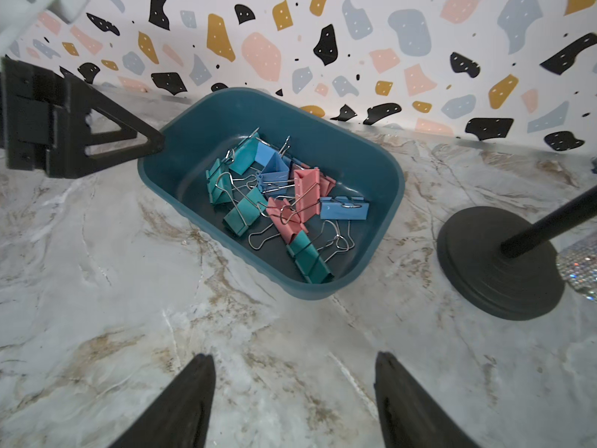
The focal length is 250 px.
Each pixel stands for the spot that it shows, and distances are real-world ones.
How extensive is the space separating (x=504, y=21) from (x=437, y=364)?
13.29 inches

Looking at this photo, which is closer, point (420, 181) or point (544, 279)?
point (544, 279)

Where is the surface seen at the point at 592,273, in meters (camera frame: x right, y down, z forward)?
(0.180, 0.028, 0.156)

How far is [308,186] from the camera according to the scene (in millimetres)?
257

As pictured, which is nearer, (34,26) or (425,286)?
(425,286)

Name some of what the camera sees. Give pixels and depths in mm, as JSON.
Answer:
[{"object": "storage box", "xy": [291, 112], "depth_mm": 283}]

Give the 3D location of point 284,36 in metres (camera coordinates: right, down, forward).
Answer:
(-0.019, -0.230, 0.329)

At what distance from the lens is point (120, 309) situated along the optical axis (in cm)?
23.6

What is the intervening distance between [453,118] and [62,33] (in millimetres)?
611

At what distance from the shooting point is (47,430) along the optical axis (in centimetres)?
19.1

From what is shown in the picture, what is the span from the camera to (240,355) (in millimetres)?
218

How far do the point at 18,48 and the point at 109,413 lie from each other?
582mm

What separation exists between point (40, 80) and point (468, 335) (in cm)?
37.7

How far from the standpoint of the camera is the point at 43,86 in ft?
0.540

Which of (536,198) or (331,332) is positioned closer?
(331,332)

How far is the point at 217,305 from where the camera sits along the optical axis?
0.786ft

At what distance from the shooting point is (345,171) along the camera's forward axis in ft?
0.960

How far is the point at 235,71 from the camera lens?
0.380m
